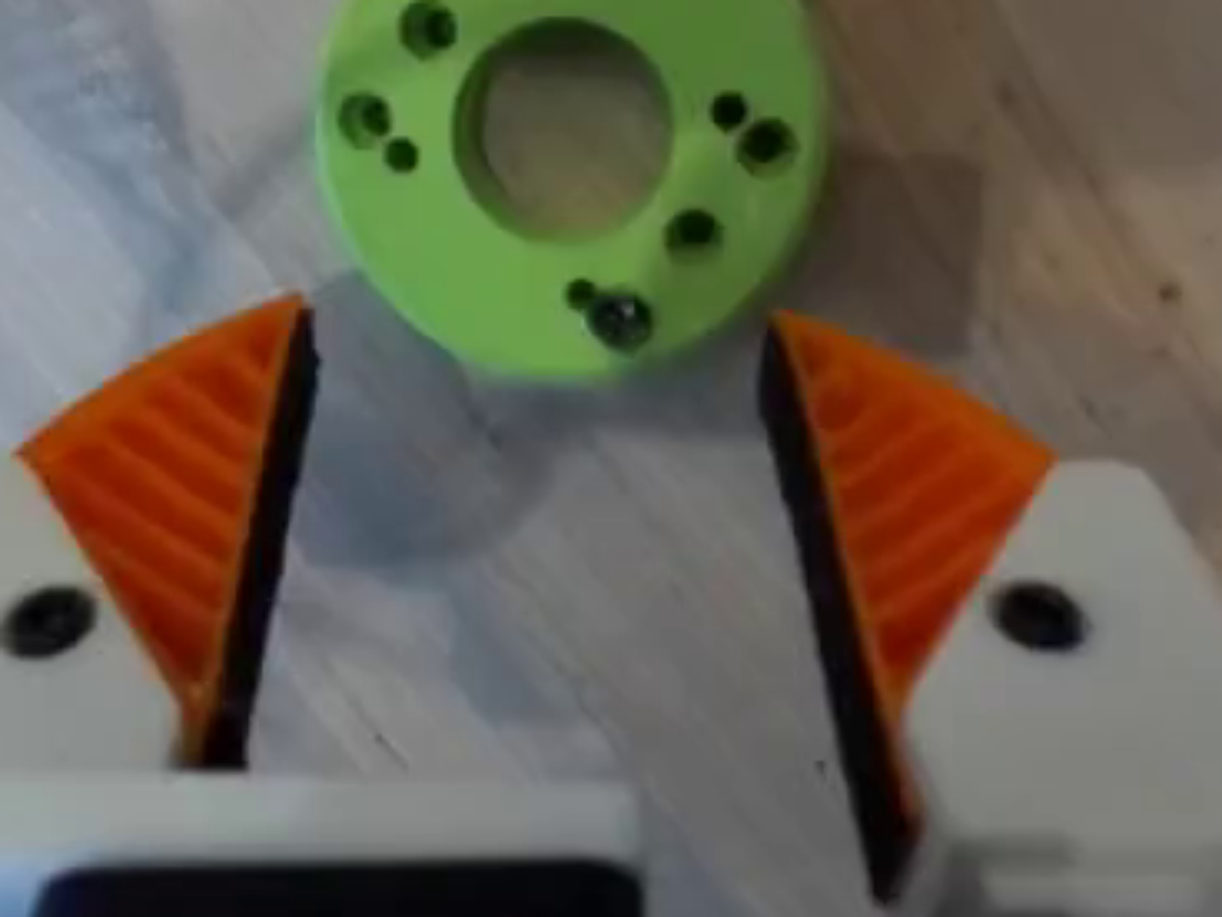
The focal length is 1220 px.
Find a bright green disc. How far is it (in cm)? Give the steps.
Location: (718, 31)
Edges: (317, 119), (821, 119)
Span in the image = 821 − 317 = 504 px
Actual span ≈ 8.5 cm
Distance from the camera = focal length × actual span ÷ span in the image = 1220 × 8.5 ÷ 504 = 20.6 cm
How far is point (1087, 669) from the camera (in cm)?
13.7
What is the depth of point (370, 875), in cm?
10.9
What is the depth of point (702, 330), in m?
0.209
